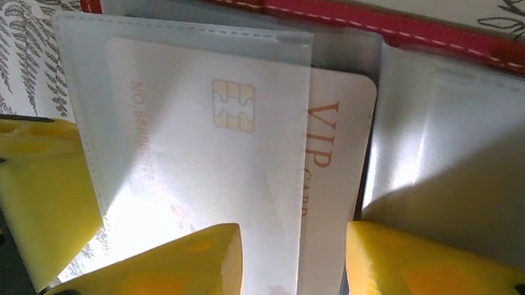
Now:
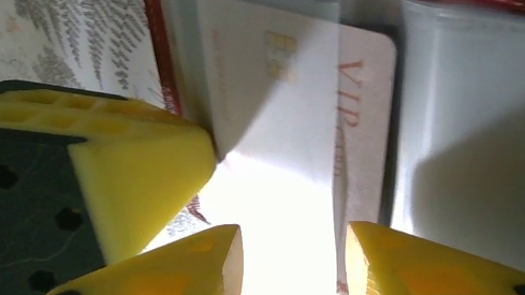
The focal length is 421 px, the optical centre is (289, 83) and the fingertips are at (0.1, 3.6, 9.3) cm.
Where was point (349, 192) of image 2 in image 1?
[311, 230]
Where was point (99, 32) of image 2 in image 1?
[32, 56]
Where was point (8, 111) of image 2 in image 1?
out of view
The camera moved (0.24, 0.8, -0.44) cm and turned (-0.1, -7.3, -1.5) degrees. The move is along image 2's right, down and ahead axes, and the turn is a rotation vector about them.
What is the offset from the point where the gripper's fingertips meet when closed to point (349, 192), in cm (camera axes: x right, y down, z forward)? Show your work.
In image 1: (311, 230)
Lens distortion: small
Corrected for the turn = (311, 230) rotated by (0.1, 7.3, 1.5) degrees = (361, 233)
Parallax in y = 233 − 192 = 41 px
Pixels from centre = 233 − 83 = 150 px
Depth = (focal length × move down − pixels from centre × move ahead) / parallax = (421 × 0.8 − 150 × (-0.44)) / 41 = (336.8 − (-66)) / 41 = 402.8 / 41 = 9.8 cm
Right of the camera = (x − centre x) × depth / focal length = (349 − 289) × 9.8 / 421 = 1.4 cm
Down from the camera = (y − centre y) × depth / focal length = (192 − 83) × 9.8 / 421 = 2.5 cm
Offset = (right, down, depth) − fingertips = (1.4, 2.5, 9.8) − (0.1, 3.6, 9.3) = (1.3, -1.1, 0.5) cm
Between the fingers? maybe
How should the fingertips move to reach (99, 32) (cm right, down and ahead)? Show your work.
In image 1: (32, 56)
Lens distortion: small
Corrected for the turn = (32, 56) rotated by (0.1, 7.3, 1.5) degrees = (101, 51)
Parallax in y = 51 − 32 = 19 px
Pixels from centre = 51 − 83 = -32 px
Depth = (focal length × move down − pixels from centre × move ahead) / parallax = (421 × 0.8 − (-32) × (-0.44)) / 19 = (336.8 − 14.08) / 19 = 322.72 / 19 = 17.0 cm
Right of the camera = (x − centre x) × depth / focal length = (99 − 289) × 17.0 / 421 = -7.7 cm
Down from the camera = (y − centre y) × depth / focal length = (32 − 83) × 17.0 / 421 = -2.1 cm
Offset = (right, down, depth) − fingertips = (-7.7, -2.1, 17.0) − (0.1, 3.6, 9.3) = (-7.8, -5.7, 7.7) cm
Between the fingers? no
